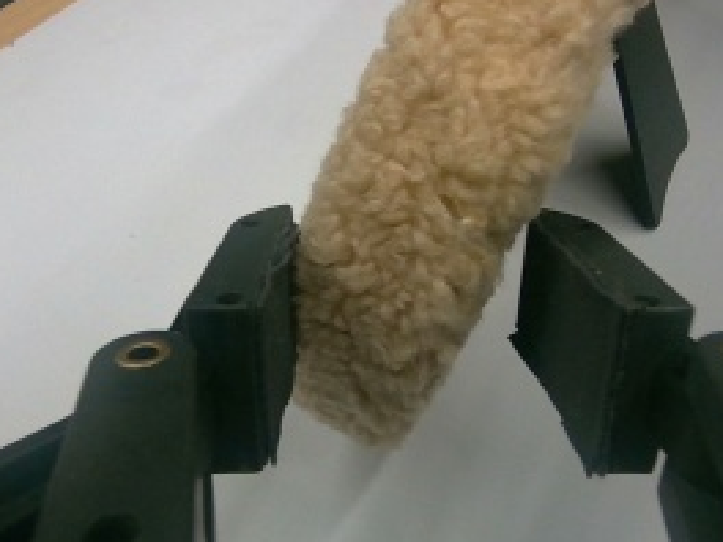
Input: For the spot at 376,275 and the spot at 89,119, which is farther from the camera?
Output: The spot at 89,119
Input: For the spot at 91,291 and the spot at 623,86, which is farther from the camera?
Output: The spot at 91,291
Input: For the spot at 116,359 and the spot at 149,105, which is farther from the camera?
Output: The spot at 149,105
